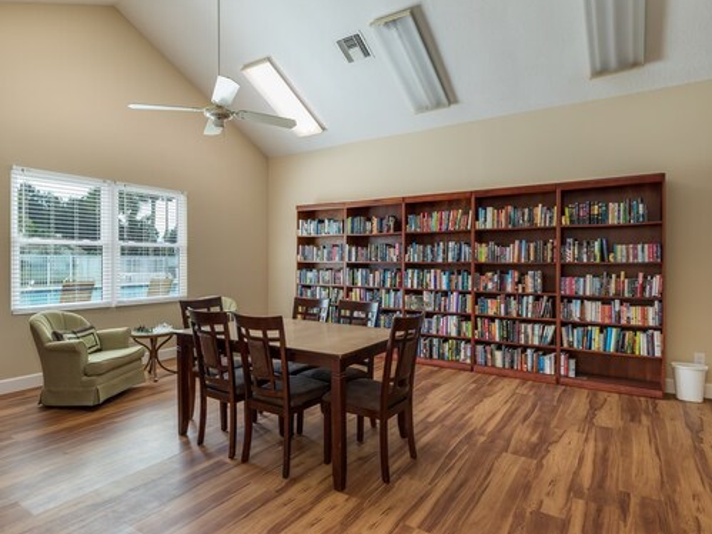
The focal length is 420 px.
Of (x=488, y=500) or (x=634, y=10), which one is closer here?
(x=488, y=500)

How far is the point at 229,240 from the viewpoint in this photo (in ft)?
20.6

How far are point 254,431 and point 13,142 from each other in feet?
12.2

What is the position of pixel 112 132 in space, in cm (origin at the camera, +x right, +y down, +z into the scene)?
(-282, -156, 489)

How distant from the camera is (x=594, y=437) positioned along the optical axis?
3045mm

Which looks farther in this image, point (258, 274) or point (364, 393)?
point (258, 274)

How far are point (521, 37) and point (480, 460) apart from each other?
3807mm

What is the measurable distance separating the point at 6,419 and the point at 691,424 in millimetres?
5533

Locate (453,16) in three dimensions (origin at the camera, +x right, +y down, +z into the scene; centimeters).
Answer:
(94, -242, 400)

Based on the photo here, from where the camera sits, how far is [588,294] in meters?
4.20

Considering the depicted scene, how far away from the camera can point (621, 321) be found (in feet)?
13.3

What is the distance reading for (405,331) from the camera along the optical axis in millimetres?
2471

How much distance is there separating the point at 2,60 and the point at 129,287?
256 centimetres

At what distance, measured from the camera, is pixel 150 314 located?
5.31 metres

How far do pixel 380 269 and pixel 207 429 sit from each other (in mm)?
3221

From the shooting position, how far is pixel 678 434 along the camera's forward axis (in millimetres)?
3065

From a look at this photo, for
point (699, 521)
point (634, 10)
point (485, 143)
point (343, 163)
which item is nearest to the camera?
point (699, 521)

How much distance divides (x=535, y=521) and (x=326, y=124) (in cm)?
519

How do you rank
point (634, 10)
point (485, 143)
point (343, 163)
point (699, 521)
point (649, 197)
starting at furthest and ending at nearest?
point (343, 163)
point (485, 143)
point (649, 197)
point (634, 10)
point (699, 521)

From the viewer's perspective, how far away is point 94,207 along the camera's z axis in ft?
15.9

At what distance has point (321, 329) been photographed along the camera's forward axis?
3.26 meters

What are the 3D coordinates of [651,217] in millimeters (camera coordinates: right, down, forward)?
(2938, -489, 4063)
